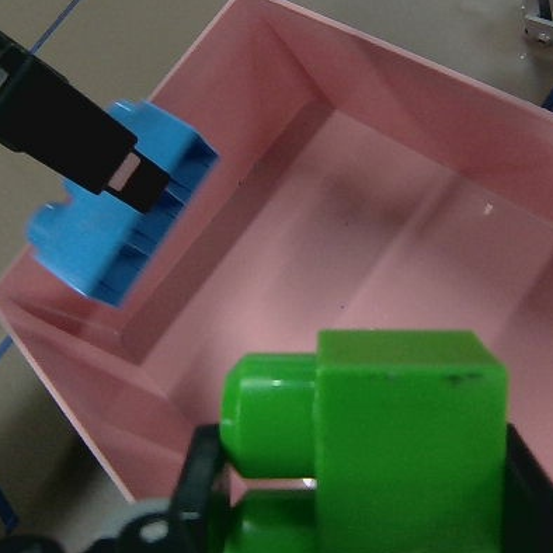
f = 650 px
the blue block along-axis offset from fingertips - 0.15 m
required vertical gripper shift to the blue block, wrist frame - 0.03 m up
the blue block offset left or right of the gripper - 0.11 m to the left
